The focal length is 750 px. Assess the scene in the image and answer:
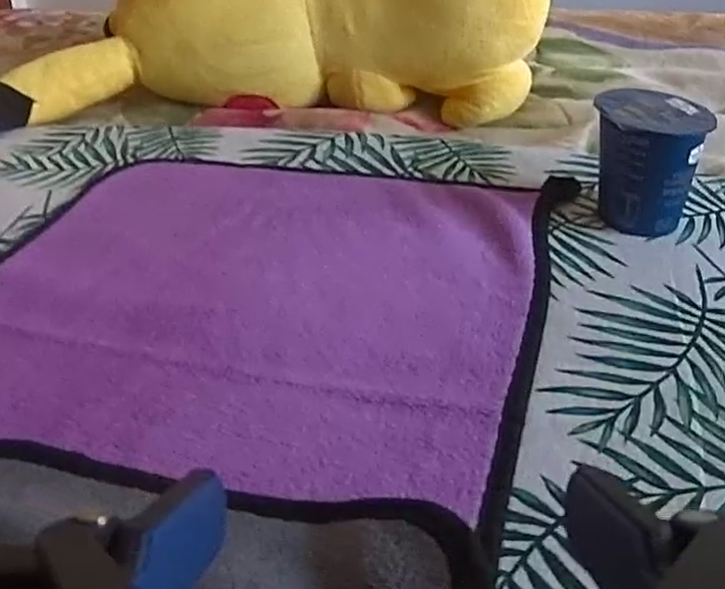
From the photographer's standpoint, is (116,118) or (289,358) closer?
(289,358)

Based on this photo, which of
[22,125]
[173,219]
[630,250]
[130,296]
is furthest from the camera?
[22,125]

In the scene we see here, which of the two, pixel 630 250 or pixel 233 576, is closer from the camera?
pixel 233 576

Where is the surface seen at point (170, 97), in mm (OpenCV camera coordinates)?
(-166, -170, 613)

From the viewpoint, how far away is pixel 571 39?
722 mm

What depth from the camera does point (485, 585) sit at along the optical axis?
0.179 m

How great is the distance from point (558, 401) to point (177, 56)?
445mm

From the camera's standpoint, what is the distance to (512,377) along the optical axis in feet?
0.949

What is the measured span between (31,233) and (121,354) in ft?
0.481

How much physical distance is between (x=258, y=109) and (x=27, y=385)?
0.362m

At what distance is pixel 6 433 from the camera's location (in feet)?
0.879

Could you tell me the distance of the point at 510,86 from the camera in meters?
0.577

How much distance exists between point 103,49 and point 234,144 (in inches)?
7.51

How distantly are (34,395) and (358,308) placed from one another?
146 millimetres

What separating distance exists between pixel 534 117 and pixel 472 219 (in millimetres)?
226

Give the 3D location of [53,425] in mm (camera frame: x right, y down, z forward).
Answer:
(-122, 51, 272)

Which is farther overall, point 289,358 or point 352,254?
point 352,254

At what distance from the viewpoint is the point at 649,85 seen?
0.634 m

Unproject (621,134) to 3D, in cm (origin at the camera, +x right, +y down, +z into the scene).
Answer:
(13.2, -8.2, 35.9)

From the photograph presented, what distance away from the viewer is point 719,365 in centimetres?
29.3

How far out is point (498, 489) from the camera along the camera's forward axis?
0.242m

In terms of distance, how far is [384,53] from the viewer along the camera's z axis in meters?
0.570

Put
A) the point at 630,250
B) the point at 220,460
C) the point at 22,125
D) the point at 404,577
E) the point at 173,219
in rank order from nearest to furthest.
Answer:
the point at 404,577 < the point at 220,460 < the point at 630,250 < the point at 173,219 < the point at 22,125
